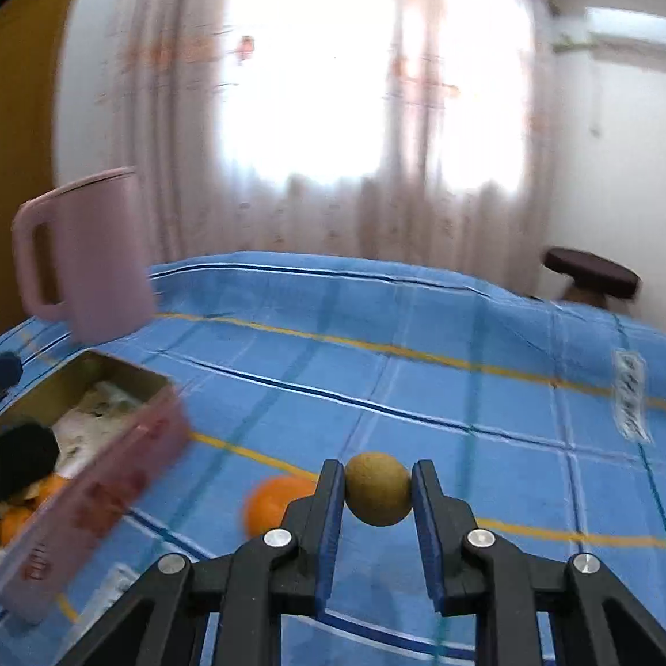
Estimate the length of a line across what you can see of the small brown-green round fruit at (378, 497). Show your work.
Actual span: about 2.7 cm
Edge pixels: (377, 452), (379, 526)
Span in the image = sqrt((379 - 377)^2 + (526 - 452)^2) = 74 px
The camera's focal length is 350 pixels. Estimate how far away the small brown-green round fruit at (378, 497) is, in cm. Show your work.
Distance = focal length * actual span / span in the image = 350 * 2.7 / 74 = 12.8 cm
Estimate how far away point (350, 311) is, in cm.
35.8
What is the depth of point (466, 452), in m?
0.234
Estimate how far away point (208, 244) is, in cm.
94.1
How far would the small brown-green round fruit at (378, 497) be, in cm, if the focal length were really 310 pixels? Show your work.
Distance = focal length * actual span / span in the image = 310 * 2.7 / 74 = 11.3 cm
